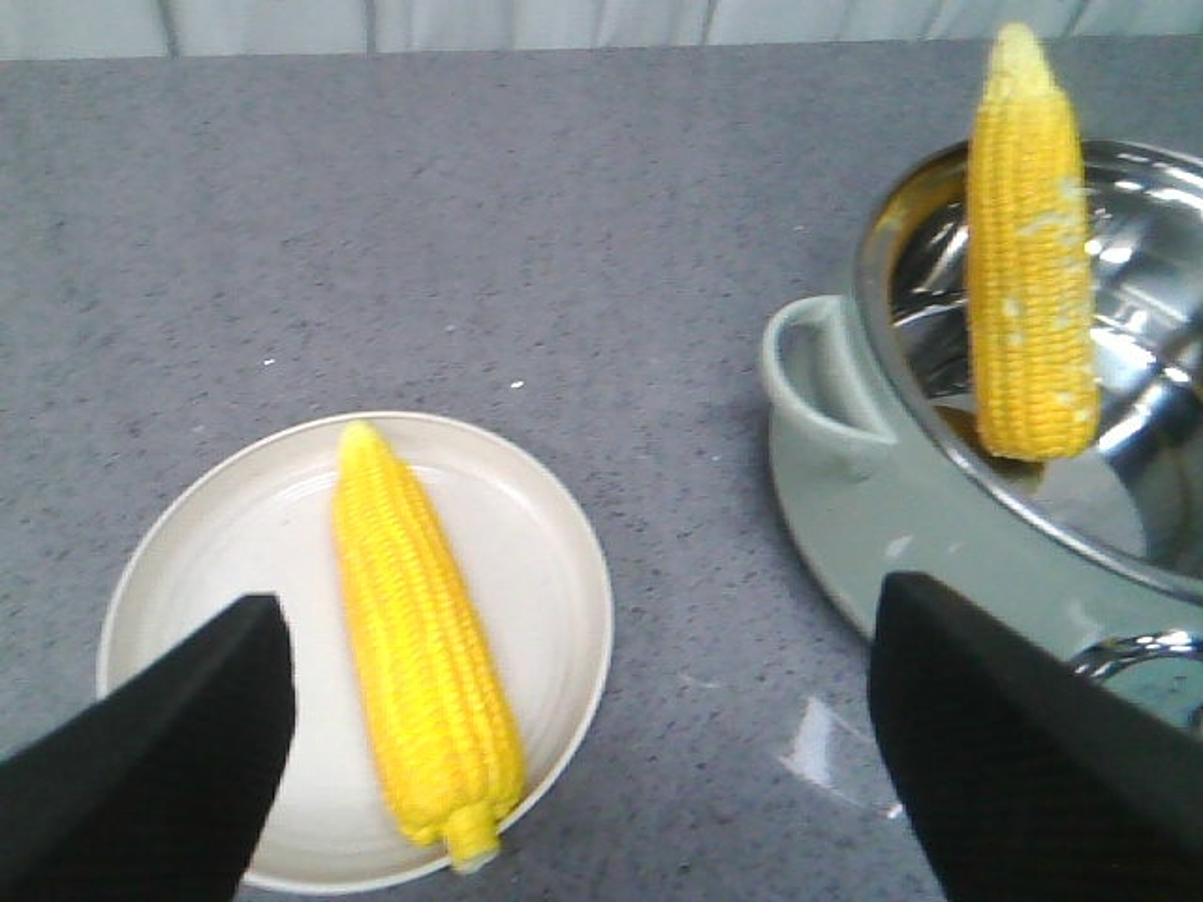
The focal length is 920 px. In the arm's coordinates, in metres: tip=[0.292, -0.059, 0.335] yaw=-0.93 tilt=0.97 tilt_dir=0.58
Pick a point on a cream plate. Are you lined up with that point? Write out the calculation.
Cream plate: pixel (566, 564)
Spot straight below the gripper: (503, 897)
Gap right in the picture ≈ 0.022 m
Gap up in the picture ≈ 0.125 m
Picture right, in the arm's axes = (cos(yaw), sin(yaw)) = (cos(-0.93), sin(-0.93)) = (0.598, -0.802)
Picture up, in the arm's axes = (-sin(yaw), cos(yaw)) = (0.802, 0.598)
Move = gap right * picture right + gap up * picture up = 0.022 * (0.598, -0.802) + 0.125 * (0.802, 0.598) = (0.113, 0.057) m
New position = tip + move = (0.292, -0.059) + (0.113, 0.057) = (0.405, -0.002) m
Distance to move = sqrt(0.113^2 + 0.057^2) = 0.127 m
Lined up (within 0.02 m)? 0.127 >= 0.02, so no
